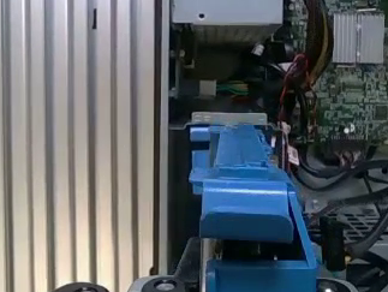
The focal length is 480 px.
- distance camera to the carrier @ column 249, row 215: 11 cm
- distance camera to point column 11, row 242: 45 cm
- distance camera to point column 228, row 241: 11 cm
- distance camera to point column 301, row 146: 42 cm
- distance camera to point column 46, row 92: 43 cm
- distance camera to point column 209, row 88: 32 cm
